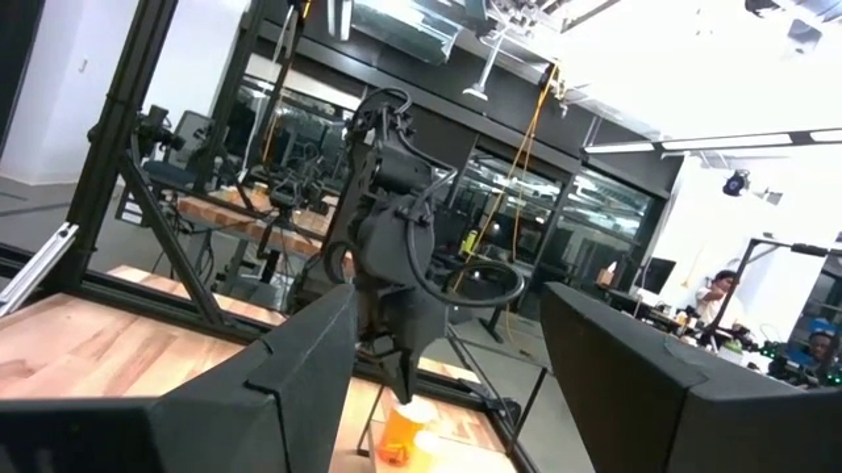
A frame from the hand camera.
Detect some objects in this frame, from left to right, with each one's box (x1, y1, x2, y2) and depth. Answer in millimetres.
wooden workbench: [0, 267, 512, 473]; 522 mm
black metal frame: [0, 0, 538, 473]; 658 mm
wooden workbench: [178, 189, 353, 272]; 1679 mm
computer monitor: [482, 213, 514, 251]; 4612 mm
computer monitor: [634, 258, 676, 294]; 4409 mm
ceiling light: [662, 134, 792, 151]; 3638 mm
black security camera: [722, 169, 750, 197]; 4267 mm
ceiling light: [810, 130, 842, 142]; 3311 mm

